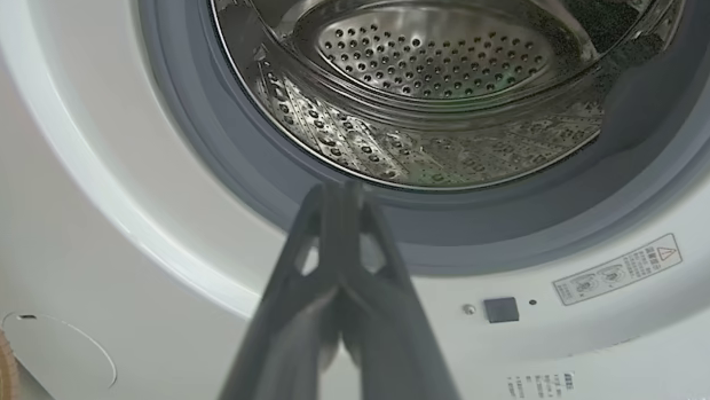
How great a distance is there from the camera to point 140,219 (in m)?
0.41

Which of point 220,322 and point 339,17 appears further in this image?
point 339,17

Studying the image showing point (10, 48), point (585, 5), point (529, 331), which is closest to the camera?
point (10, 48)

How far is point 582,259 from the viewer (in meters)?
0.38

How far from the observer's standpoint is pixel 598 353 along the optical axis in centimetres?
40.3

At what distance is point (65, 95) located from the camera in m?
0.36

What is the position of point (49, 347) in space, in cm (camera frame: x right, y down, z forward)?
(-27.6, 13.4, 51.3)

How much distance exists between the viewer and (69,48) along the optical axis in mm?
344

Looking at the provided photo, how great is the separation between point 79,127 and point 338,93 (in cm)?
41.4

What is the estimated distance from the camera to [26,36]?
336 millimetres

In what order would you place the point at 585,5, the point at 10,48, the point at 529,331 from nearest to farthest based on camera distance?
the point at 10,48
the point at 529,331
the point at 585,5

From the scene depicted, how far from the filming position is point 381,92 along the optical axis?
761mm

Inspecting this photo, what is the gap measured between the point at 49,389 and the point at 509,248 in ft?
1.53

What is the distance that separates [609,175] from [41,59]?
0.37m

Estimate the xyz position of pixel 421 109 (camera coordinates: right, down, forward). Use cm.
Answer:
(9.1, -12.4, 77.0)

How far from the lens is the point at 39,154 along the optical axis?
0.37 metres

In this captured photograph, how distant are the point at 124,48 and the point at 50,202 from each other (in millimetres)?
133

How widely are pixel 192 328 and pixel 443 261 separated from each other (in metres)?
0.21

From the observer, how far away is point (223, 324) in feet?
1.47

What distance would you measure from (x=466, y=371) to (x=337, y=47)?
458 mm

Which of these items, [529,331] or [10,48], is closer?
[10,48]

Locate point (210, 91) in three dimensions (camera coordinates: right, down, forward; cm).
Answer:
(-9.4, -7.0, 36.2)
